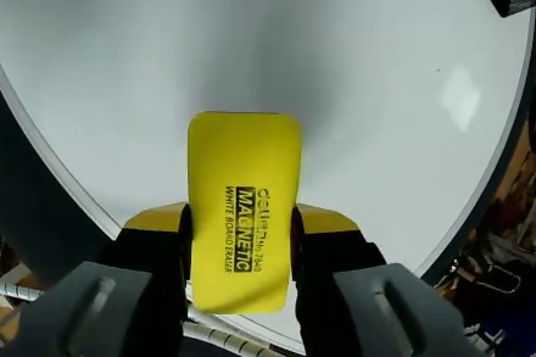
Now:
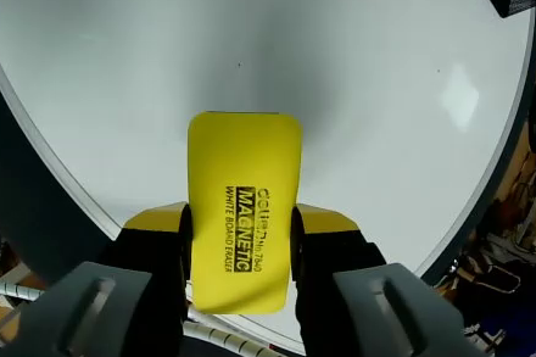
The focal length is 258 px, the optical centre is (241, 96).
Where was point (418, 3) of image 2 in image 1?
[418, 3]
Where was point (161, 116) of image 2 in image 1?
[161, 116]
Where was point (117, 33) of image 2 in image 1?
[117, 34]
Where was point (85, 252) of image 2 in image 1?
[85, 252]
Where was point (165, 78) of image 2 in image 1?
[164, 79]
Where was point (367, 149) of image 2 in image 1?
[367, 149]
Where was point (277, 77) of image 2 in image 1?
[276, 77]
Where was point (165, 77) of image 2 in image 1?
[164, 77]
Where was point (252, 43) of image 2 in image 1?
[252, 43]
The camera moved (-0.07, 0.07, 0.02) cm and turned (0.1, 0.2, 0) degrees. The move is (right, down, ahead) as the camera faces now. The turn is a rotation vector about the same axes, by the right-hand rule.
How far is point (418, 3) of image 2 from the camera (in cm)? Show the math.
In image 1: (418, 3)
Lens distortion: too large to triangulate
Estimated depth: about 18.2 cm
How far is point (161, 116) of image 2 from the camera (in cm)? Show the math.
In image 1: (161, 116)
Lens distortion: small
Without the rotation = (161, 116) rotated by (-0.1, -0.2, 0) degrees = (160, 116)
Parallax in x = 160 - 161 = -1 px, too small to triangulate
Estimated depth: about 17.7 cm
